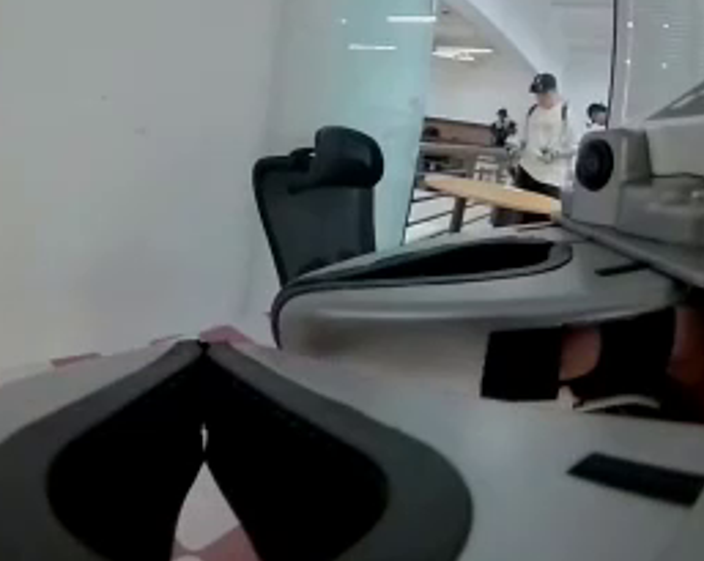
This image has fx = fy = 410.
Can you tell how much farther the camera is from the point at <453, 173> than from the point at <28, 86> (centimeters)? Format: JSON

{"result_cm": 245.8}

Give the pixel coordinates of a black office chair. Format: JSON

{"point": [316, 201]}

